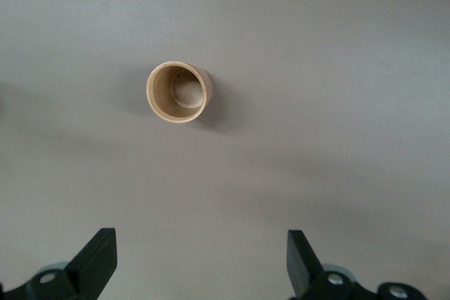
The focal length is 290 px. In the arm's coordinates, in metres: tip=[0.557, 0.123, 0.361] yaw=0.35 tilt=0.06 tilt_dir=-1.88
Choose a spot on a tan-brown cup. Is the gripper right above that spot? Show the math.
Tan-brown cup: pixel (179, 87)
Spot straight below the gripper: (223, 131)
Gap right in the picture ≈ -0.072 m
Gap up in the picture ≈ 0.079 m
Picture right, in the arm's axes = (cos(yaw), sin(yaw)) = (cos(0.35), sin(0.35)) = (0.939, 0.343)
Picture up, in the arm's axes = (-sin(yaw), cos(yaw)) = (-0.343, 0.939)
Move = gap right × picture right + gap up × picture up = -0.072 × (0.939, 0.343) + 0.079 × (-0.343, 0.939) = (-0.095, 0.049) m
Target = tip + move = (0.557, 0.123) + (-0.095, 0.049) = (0.462, 0.172) m
Length of the move = √((-0.095)² + 0.049²) = 0.107 m
Lined up (within 0.02 m)? 0.107 ≥ 0.02, so no
